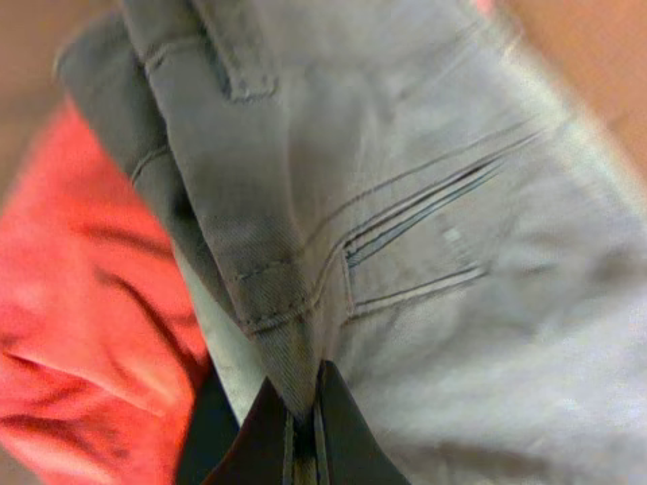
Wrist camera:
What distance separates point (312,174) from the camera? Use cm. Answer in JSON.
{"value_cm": 18.8}
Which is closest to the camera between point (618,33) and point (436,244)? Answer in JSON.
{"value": "point (436,244)"}
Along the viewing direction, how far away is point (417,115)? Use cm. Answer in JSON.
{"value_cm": 20.8}
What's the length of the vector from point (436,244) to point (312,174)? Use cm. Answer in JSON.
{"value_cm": 6.4}
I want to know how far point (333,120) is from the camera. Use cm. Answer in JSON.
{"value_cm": 19.4}
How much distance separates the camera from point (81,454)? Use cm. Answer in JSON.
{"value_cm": 18.3}
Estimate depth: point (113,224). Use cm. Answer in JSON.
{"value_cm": 20.0}
